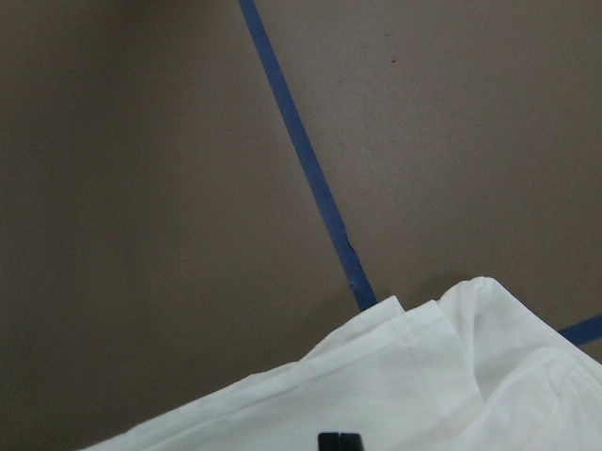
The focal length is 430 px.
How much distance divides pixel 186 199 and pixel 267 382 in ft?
0.374

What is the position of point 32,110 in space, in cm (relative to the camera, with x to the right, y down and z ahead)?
(-17.6, -7.4, 28.2)

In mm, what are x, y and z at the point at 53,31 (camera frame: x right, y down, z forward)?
(-175, -136, 305)

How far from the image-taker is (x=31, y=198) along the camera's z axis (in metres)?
0.260

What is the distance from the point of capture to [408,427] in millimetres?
199

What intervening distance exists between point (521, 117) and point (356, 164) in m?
0.103

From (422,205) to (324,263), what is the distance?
0.212 ft

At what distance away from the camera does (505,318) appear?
21.4 centimetres

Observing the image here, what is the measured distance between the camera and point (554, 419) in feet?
0.658

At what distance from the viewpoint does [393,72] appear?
0.275 m

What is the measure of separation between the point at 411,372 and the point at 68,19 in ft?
1.060

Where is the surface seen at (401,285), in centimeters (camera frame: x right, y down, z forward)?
(5.2, 3.2, 23.0)

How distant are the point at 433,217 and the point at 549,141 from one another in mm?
85

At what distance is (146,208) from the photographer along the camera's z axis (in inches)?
9.95

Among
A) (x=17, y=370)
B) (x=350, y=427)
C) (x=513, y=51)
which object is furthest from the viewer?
(x=513, y=51)

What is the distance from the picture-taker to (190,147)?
26.5cm

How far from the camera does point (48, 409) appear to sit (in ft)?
0.715

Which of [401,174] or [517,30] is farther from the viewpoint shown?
[517,30]

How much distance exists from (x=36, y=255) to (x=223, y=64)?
163 millimetres

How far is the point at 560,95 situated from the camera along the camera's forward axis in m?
0.262

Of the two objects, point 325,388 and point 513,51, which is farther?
point 513,51

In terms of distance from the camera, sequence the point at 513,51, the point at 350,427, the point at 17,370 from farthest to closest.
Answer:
1. the point at 513,51
2. the point at 17,370
3. the point at 350,427
